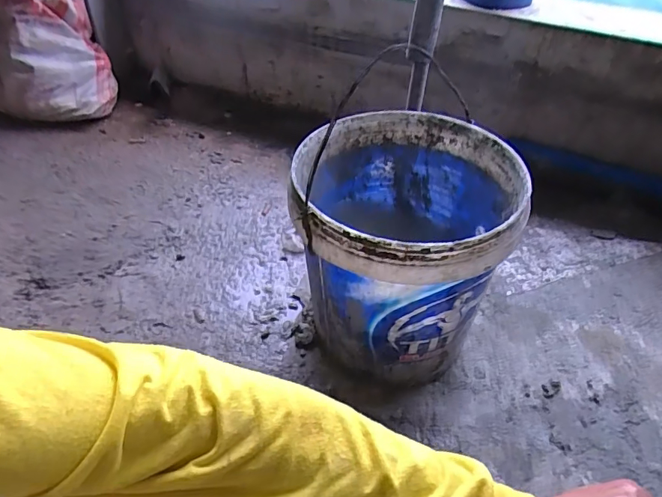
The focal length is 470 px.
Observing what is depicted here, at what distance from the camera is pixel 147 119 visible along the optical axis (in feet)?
3.956

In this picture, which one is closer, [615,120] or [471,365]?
[471,365]

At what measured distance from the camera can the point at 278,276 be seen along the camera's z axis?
88.6 cm

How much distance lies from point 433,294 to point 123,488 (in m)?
0.387

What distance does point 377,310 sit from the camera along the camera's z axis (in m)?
0.584

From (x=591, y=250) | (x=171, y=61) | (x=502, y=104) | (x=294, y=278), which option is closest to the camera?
(x=294, y=278)

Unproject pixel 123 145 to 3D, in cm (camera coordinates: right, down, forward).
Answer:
(-50.4, -25.1, 114.2)

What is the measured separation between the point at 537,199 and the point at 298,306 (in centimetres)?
69.0

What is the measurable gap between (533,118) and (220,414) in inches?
40.61

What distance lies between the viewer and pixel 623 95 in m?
1.001

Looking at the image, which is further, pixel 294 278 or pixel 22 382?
pixel 294 278

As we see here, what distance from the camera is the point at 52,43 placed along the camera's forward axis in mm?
1052

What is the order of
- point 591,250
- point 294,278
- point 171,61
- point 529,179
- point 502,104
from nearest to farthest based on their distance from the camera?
1. point 529,179
2. point 294,278
3. point 591,250
4. point 502,104
5. point 171,61

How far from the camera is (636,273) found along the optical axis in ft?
3.082

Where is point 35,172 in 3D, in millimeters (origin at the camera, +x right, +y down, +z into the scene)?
(-672, -173, 1066)

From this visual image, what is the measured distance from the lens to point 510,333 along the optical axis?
31.42 inches

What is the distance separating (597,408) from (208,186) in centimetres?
85.3

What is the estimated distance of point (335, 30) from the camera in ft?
3.728

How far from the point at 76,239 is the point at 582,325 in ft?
3.143

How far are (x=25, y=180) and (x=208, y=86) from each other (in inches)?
21.05

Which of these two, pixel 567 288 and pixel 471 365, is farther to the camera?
pixel 567 288

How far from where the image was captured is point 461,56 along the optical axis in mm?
1091

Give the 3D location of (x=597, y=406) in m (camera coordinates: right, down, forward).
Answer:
(0.402, 0.238, 0.706)
